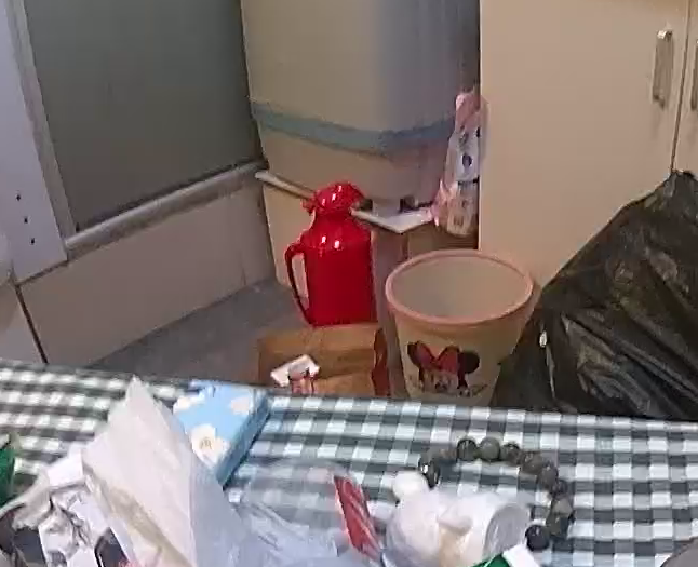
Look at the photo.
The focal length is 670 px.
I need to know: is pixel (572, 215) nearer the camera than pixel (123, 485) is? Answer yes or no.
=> No.
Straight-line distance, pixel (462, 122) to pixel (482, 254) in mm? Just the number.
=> 240
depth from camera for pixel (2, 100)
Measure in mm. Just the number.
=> 1121
